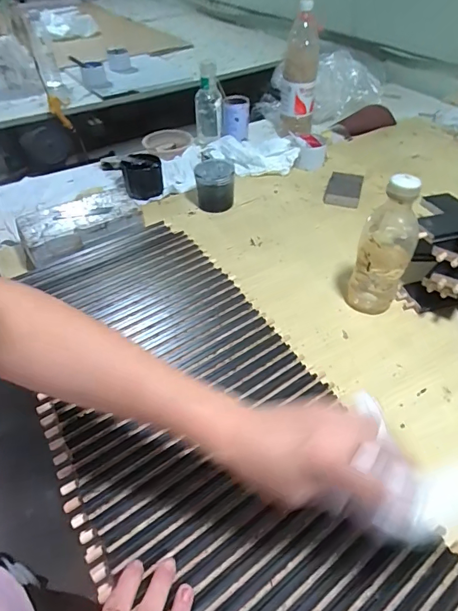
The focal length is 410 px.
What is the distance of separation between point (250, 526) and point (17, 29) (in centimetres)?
176.9

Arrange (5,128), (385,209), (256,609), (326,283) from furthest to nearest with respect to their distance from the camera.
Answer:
(5,128) > (326,283) > (385,209) > (256,609)

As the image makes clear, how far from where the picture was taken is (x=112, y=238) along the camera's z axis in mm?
713

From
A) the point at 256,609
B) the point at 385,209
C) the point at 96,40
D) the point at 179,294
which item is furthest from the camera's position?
the point at 96,40

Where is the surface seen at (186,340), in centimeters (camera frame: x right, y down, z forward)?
(-5.6, 4.7, 54.7)

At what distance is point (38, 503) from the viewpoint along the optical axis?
1.471m

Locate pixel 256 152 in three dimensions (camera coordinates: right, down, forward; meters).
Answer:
(0.064, -0.353, 0.951)

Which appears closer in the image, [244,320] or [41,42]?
[244,320]

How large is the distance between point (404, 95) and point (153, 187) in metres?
1.060

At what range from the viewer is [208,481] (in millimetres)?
412

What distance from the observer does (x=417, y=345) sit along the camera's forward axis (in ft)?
1.972

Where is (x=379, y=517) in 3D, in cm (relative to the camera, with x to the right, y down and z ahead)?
(10.8, 15.2, 29.6)

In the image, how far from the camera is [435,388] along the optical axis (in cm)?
55.0

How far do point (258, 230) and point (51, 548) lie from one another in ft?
4.557

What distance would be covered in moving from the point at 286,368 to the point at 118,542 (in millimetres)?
263

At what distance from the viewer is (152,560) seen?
14.36 inches

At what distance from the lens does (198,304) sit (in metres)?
0.590

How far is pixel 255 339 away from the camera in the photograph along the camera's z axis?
21.52 inches

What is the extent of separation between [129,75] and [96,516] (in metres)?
1.397

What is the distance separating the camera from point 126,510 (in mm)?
395

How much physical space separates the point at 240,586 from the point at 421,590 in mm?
154

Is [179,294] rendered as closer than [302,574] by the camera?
No

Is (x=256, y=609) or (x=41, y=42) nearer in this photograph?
(x=256, y=609)
